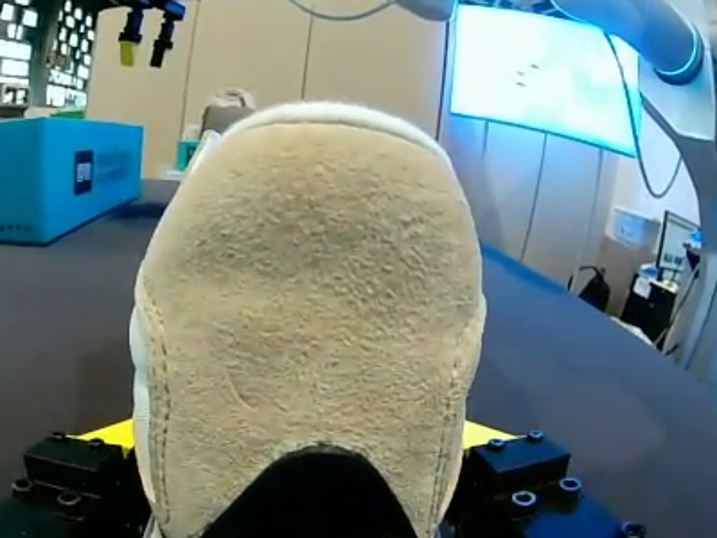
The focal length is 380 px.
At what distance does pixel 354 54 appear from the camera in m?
1.989

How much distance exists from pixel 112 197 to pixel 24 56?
6.044 m

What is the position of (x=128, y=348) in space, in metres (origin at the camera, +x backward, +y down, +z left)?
(-0.185, 0.046, 0.130)

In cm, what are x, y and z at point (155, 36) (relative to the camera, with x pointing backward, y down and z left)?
(-194.5, -159.4, 130.1)

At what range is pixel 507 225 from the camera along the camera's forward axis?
7.929 ft

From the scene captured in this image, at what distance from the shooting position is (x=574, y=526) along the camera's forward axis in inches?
1.92

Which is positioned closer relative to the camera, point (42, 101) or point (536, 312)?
point (536, 312)

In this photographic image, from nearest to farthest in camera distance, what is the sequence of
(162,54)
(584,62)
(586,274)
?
(162,54) → (584,62) → (586,274)

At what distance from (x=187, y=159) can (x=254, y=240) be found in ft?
5.870

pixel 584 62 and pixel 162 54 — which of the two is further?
pixel 584 62

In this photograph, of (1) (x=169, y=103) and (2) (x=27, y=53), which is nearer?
(1) (x=169, y=103)

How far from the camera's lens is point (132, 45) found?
0.365 metres

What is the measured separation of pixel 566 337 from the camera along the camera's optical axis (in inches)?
12.15

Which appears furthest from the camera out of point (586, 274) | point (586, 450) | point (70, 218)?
point (586, 274)

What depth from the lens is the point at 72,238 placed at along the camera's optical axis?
0.344 metres

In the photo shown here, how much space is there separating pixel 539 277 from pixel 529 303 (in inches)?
5.31

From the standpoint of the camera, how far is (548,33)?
60.58 inches

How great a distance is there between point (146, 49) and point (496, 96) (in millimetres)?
2224

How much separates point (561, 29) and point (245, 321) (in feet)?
7.293

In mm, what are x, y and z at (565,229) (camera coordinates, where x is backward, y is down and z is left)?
(-2460, -281, -1511)

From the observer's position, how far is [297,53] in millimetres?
2002

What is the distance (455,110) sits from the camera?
185.3 centimetres

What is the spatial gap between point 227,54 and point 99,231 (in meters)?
2.140
